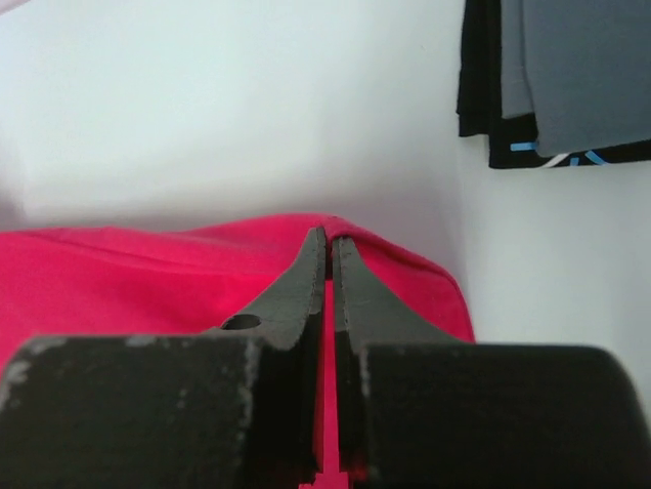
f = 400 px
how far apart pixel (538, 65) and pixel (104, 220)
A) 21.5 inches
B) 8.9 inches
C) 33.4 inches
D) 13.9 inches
D) 13.9 inches
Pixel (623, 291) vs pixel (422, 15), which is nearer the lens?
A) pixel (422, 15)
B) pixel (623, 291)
B) pixel (623, 291)
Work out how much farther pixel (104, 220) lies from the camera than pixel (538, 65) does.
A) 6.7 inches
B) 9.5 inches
A) 6.7 inches
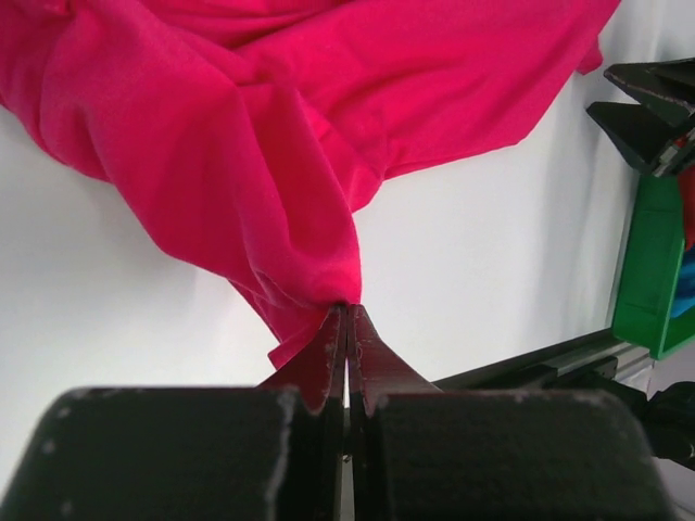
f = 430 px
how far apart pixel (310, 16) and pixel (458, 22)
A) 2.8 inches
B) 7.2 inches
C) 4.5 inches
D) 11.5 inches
C) 4.5 inches
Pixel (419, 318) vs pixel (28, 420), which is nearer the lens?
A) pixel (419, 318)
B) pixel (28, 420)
B) pixel (28, 420)
